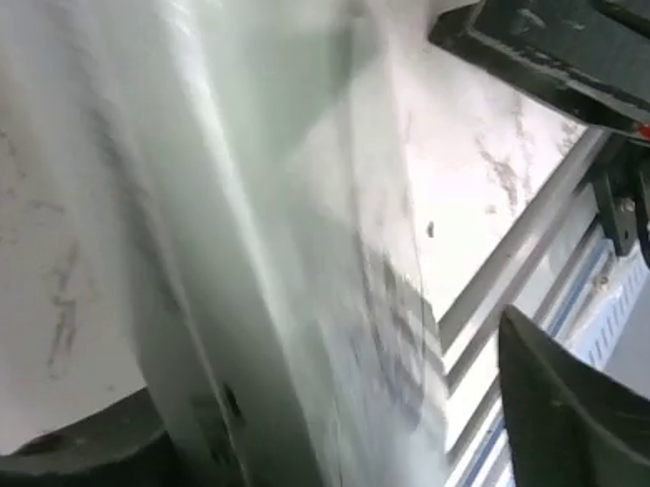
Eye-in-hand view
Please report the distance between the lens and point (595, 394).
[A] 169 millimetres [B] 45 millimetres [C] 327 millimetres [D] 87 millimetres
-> [D] 87 millimetres
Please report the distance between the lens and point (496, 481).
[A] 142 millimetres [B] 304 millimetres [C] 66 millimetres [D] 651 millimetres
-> [B] 304 millimetres
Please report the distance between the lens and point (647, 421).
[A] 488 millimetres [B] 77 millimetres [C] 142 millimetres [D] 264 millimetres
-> [B] 77 millimetres
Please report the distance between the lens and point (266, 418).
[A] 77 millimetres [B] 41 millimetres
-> [A] 77 millimetres
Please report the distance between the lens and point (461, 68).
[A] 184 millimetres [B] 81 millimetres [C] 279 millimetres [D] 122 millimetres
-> [C] 279 millimetres
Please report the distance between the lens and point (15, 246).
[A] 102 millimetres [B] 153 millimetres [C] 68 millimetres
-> [B] 153 millimetres
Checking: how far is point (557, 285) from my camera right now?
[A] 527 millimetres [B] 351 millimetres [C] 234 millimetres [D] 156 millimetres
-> [B] 351 millimetres
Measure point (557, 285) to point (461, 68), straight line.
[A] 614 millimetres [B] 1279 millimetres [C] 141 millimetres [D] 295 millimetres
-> [C] 141 millimetres
